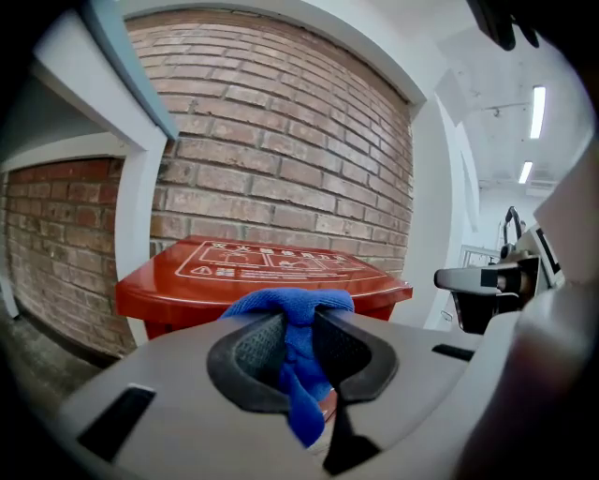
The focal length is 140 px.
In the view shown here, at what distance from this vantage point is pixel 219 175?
0.883ft

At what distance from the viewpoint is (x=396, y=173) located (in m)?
0.515

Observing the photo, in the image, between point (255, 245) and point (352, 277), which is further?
point (255, 245)

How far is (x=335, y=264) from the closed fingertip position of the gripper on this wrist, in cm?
13.1

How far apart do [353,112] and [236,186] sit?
481 millimetres

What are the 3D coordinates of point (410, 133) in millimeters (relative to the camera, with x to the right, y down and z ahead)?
(622, -592, 561)

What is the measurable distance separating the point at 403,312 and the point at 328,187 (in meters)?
0.705

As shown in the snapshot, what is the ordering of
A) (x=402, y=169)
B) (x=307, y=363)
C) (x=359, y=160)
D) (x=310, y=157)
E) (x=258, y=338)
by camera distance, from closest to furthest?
(x=258, y=338), (x=307, y=363), (x=310, y=157), (x=359, y=160), (x=402, y=169)

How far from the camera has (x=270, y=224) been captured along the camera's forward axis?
13.07 inches

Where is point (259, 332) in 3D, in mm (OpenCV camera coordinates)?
(-23, 53, 71)

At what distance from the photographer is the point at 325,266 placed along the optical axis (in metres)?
0.211

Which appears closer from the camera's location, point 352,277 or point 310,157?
point 352,277

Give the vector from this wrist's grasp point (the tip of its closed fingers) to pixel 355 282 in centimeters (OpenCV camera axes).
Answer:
(6.4, 0.3, 6.1)

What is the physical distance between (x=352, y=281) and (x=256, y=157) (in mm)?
320

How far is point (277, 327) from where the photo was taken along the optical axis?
0.087 meters

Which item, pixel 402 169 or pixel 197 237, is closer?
pixel 197 237

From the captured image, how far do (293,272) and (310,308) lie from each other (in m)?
0.077

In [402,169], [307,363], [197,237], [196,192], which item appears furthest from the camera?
[402,169]

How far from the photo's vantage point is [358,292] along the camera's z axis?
0.481 ft

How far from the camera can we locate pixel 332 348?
0.077 meters

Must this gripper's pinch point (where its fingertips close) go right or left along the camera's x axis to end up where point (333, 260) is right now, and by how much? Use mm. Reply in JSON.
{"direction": "right", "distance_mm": 55}

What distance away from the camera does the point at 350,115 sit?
0.385 metres

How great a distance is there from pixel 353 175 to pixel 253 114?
0.335 meters

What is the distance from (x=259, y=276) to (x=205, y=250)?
0.093 metres

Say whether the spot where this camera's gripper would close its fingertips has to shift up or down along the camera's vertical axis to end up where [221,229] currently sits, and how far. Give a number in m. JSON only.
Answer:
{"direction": "up", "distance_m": 0.075}

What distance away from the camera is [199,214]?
264 mm

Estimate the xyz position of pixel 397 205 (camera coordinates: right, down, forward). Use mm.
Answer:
(426, -145, 538)
